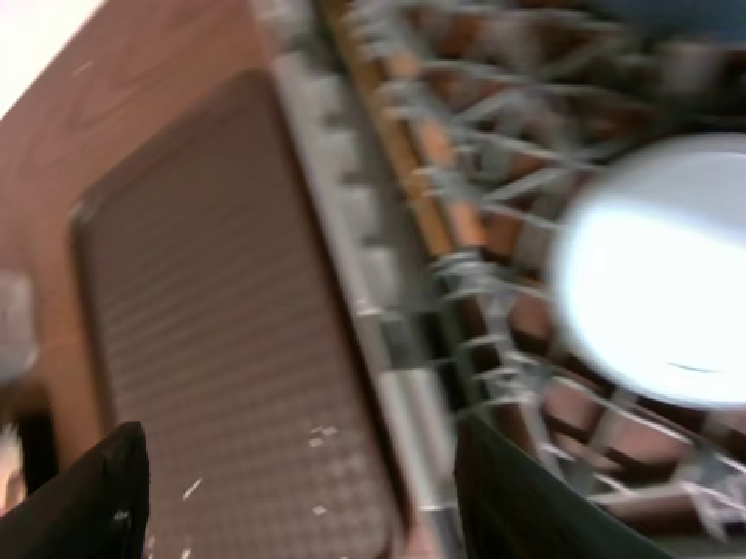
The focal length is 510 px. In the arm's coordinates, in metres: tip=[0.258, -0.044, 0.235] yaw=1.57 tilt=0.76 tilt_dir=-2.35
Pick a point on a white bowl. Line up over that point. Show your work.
White bowl: pixel (697, 272)
Where the gripper would land: (534, 365)
Offset right in the image: about 0.072 m
Offset up in the image: about 0.044 m
Image right, in the arm's axes = (cos(yaw), sin(yaw)) = (cos(1.57), sin(1.57)) = (0.001, 1.000)
Image up, in the arm's axes = (-sin(yaw), cos(yaw)) = (-1.000, 0.001)
Move = offset right * image right + offset up * image up = 0.072 * (0.001, 1.000) + 0.044 * (-1.000, 0.001) = (-0.044, 0.072) m
Target = tip + move = (0.258, -0.044) + (-0.044, 0.072) = (0.214, 0.028) m
Distance to move = sqrt((-0.044)^2 + 0.072^2) = 0.084 m
Lined up to begin with (within 0.02 m)? 0.084 >= 0.02, so no
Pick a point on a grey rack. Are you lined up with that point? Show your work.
Grey rack: pixel (434, 280)
Where the gripper would land: (534, 365)
Offset right in the image: about -0.055 m
Offset up in the image: about 0.051 m
Image right, in the arm's axes = (cos(yaw), sin(yaw)) = (cos(1.57), sin(1.57)) = (0.001, 1.000)
Image up, in the arm's axes = (-sin(yaw), cos(yaw)) = (-1.000, 0.001)
Move = offset right * image right + offset up * image up = -0.055 * (0.001, 1.000) + 0.051 * (-1.000, 0.001) = (-0.051, -0.055) m
Target = tip + move = (0.258, -0.044) + (-0.051, -0.055) = (0.207, -0.099) m
Distance to move = sqrt((-0.051)^2 + (-0.055)^2) = 0.075 m
Lined up (within 0.02 m)? 0.075 >= 0.02, so no
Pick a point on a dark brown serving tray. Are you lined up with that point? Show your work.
Dark brown serving tray: pixel (216, 311)
Where the gripper would land: (534, 365)
Offset right in the image: about -0.257 m
Offset up in the image: about 0.032 m
Image right, in the arm's axes = (cos(yaw), sin(yaw)) = (cos(1.57), sin(1.57)) = (0.001, 1.000)
Image up, in the arm's axes = (-sin(yaw), cos(yaw)) = (-1.000, 0.001)
Move = offset right * image right + offset up * image up = -0.257 * (0.001, 1.000) + 0.032 * (-1.000, 0.001) = (-0.032, -0.257) m
Target = tip + move = (0.258, -0.044) + (-0.032, -0.257) = (0.226, -0.301) m
Distance to move = sqrt((-0.032)^2 + (-0.257)^2) = 0.259 m
Lined up (within 0.02 m)? 0.259 >= 0.02, so no
